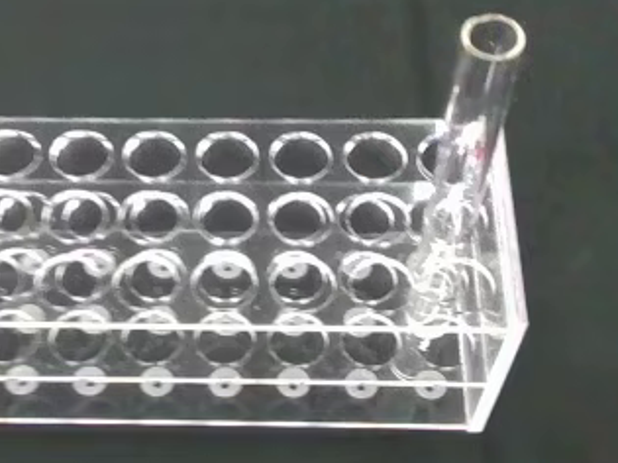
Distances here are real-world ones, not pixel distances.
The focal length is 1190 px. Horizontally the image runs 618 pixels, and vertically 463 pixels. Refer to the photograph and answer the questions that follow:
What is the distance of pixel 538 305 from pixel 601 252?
35 mm

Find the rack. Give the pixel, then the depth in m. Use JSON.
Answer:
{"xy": [110, 285], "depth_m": 0.379}

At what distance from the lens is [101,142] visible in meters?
0.389

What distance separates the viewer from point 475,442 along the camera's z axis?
1.347ft

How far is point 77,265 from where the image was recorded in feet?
1.262

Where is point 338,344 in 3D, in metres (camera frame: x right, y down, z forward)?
(0.010, 0.037, 0.393)

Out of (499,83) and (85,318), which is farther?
(85,318)

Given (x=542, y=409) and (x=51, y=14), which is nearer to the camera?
(x=542, y=409)

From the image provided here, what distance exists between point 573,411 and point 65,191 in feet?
0.618

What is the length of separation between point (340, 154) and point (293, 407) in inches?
3.51

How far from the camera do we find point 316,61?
50.8 cm

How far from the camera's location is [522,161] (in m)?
0.482

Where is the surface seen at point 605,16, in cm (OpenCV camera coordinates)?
(12.3, -9.0, 52.9)

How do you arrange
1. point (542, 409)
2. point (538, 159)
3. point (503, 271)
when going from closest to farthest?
point (503, 271), point (542, 409), point (538, 159)

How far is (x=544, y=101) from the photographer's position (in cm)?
50.1

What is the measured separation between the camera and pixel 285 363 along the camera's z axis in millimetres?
392

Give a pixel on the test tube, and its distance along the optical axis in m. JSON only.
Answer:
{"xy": [475, 124], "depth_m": 0.337}

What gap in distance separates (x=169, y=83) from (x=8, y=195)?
5.12 inches

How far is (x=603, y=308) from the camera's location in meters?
0.444
